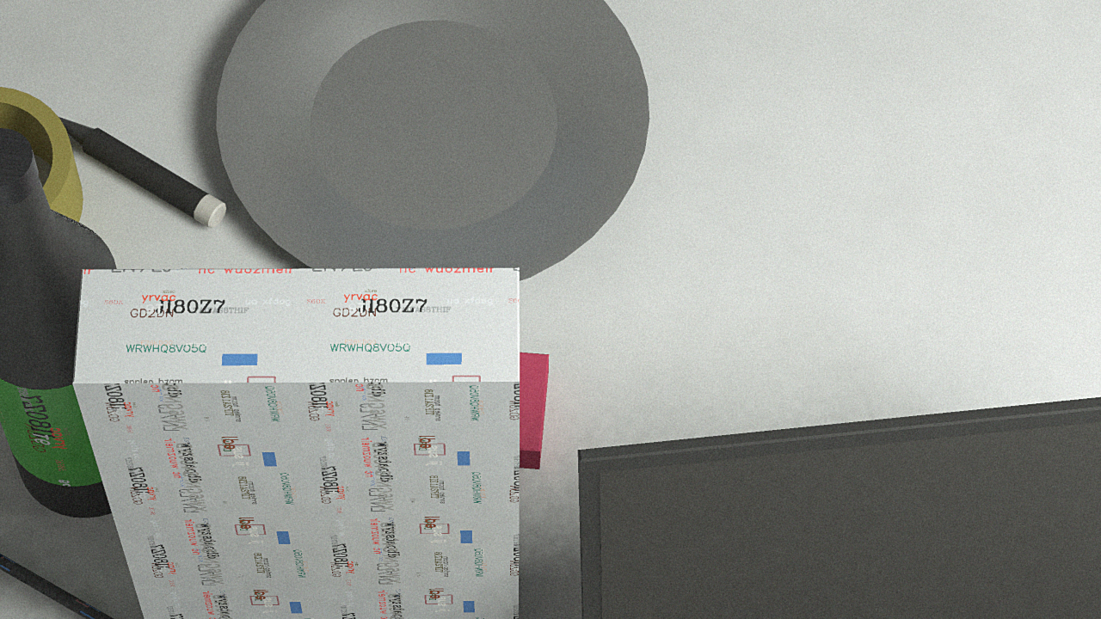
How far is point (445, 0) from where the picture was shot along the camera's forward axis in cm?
162.8

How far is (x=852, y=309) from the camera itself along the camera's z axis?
1.54 metres

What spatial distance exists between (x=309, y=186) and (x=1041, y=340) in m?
0.41

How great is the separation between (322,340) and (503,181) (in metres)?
0.41

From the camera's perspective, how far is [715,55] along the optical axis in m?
1.62

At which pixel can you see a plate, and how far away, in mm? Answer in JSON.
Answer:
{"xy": [433, 129], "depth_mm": 1591}

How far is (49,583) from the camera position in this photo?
1.45 metres

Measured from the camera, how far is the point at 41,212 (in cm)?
126.3

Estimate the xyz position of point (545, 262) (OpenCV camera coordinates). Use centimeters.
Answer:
(-0.3, -2.6, 153.3)

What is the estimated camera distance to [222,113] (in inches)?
62.05

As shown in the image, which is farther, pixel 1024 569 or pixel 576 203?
pixel 576 203

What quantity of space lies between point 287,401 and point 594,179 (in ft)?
1.36

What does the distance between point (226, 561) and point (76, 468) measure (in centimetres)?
12.8

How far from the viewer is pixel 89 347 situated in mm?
1180

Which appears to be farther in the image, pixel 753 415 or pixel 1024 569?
pixel 753 415

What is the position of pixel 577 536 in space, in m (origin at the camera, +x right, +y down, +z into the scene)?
(0.014, 0.119, 1.477)

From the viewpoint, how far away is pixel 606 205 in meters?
1.55
